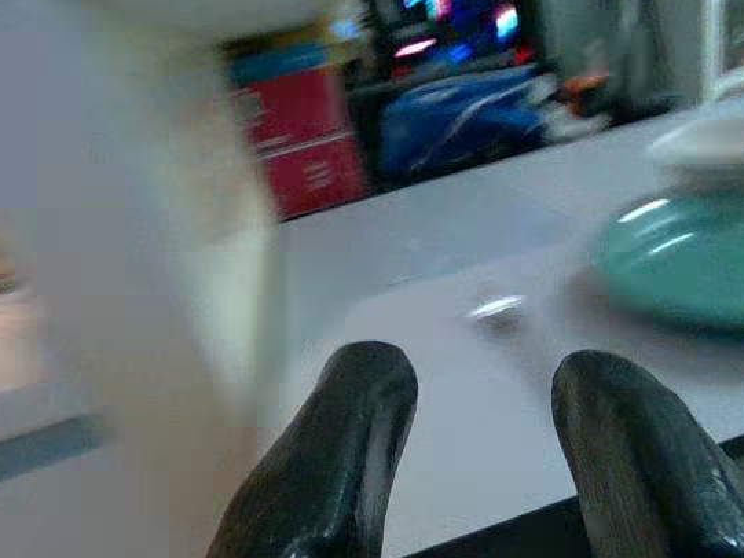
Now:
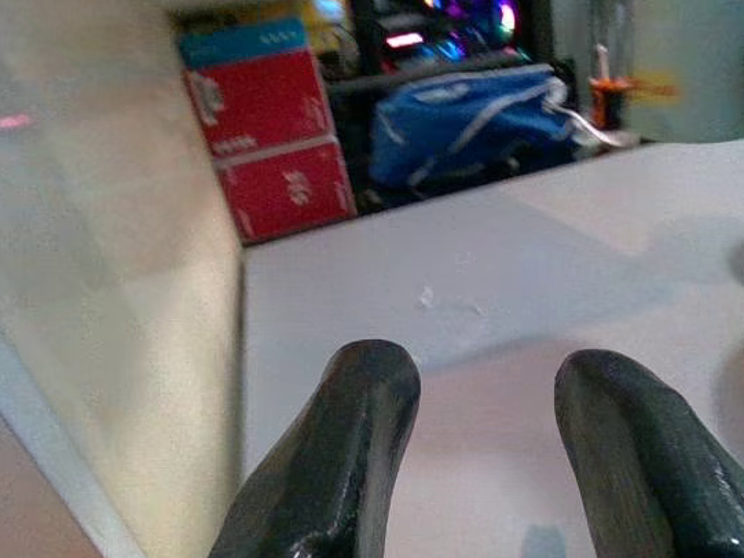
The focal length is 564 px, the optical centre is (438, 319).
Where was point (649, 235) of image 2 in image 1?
[580, 199]
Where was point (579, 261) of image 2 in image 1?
[523, 219]
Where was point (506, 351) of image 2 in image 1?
[455, 277]
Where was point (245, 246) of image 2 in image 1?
[281, 222]
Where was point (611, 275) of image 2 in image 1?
[541, 227]
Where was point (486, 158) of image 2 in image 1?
[473, 146]
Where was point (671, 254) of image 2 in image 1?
[589, 211]
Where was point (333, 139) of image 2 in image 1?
[347, 136]
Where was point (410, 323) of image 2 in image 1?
[394, 265]
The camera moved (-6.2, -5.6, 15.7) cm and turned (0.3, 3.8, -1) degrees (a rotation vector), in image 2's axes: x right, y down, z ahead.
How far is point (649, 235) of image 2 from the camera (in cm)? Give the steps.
Match in image 1: (580, 199)
Lens distortion: small
Corrected for the turn = (580, 199) rotated by (-0.3, -3.8, 1) degrees = (543, 206)
Parallax in x = 543 - 649 = -106 px
Pixels from centre = 543 - 438 = 105 px
Depth = (focal length · move right - pixels from centre · move ahead) / parallax = (564 · (-6.2) - 105 · 15.7) / (-106) = (-3496.8 - 1648.5) / (-106) = -5145.3 / (-106) = 48.5 cm
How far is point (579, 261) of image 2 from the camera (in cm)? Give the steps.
Match in image 1: (523, 219)
Lens distortion: small
Corrected for the turn = (523, 219) rotated by (-0.3, -3.8, 1) degrees = (487, 224)
Parallax in x = 487 - 579 = -92 px
Pixels from centre = 487 - 438 = 49 px
Depth = (focal length · move right - pixels from centre · move ahead) / parallax = (564 · (-6.2) - 49 · 15.7) / (-92) = (-3496.8 - 769.3) / (-92) = -4266.1 / (-92) = 46.4 cm
